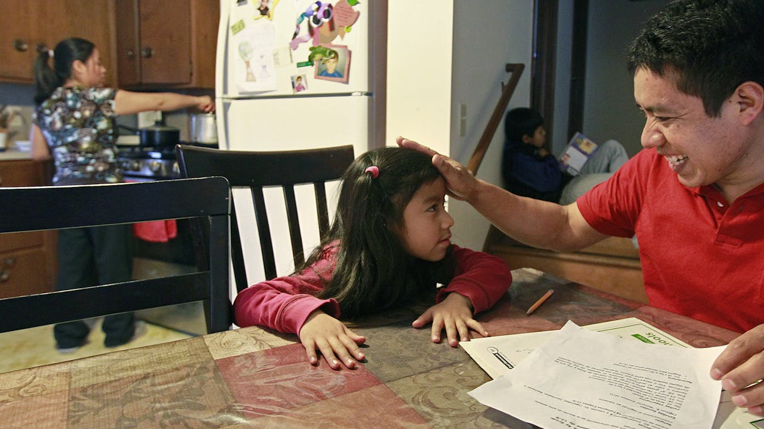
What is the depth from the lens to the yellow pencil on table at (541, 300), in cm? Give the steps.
Opposite edges: (526, 315), (553, 290)
Real size parallel to the image plane ~ 6.5 cm
Apparent size = sqrt((553 - 526)**2 + (315 - 290)**2) = 37 px
Focal length ~ 510 px
Depth = focal length * real size / apparent size = 510 * 6.5 / 37 = 89.6 cm
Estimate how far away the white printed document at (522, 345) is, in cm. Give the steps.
Opposite edges: (475, 363), (666, 332)
Real size parallel to the image plane ~ 28.1 cm
Apparent size = sqrt((666 - 475)**2 + (363 - 332)**2) = 193 px
Depth = focal length * real size / apparent size = 510 * 28.1 / 193 = 74.3 cm
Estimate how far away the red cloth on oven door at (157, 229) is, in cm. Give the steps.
Opposite edges: (133, 233), (177, 230)
Real size parallel to the image plane ~ 24.9 cm
Apparent size = sqrt((177 - 133)**2 + (233 - 230)**2) = 44 px
Depth = focal length * real size / apparent size = 510 * 24.9 / 44 = 288.6 cm
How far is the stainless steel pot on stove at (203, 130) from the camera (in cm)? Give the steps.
Opposite edges: (203, 113), (203, 144)
Real size parallel to the image plane ~ 19.9 cm
Apparent size = 144 - 113 = 31 px
Depth = focal length * real size / apparent size = 510 * 19.9 / 31 = 327.4 cm
